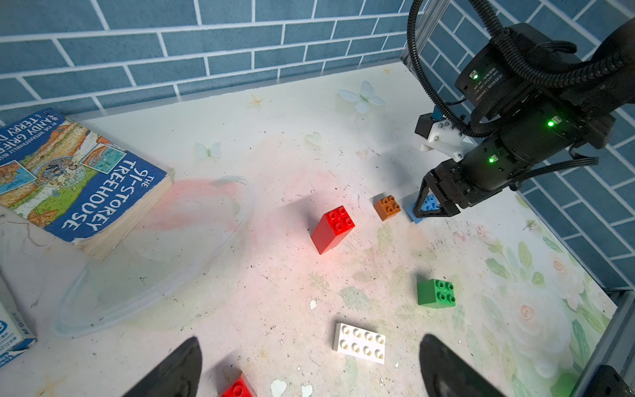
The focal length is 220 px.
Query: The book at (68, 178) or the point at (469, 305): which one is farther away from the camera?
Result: the point at (469, 305)
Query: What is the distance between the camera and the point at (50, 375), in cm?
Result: 22.7cm
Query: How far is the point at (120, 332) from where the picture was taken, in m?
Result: 0.253m
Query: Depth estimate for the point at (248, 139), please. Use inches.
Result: 15.7in
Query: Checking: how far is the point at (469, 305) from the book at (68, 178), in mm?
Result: 598mm
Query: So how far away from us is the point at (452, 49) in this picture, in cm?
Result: 57.7cm
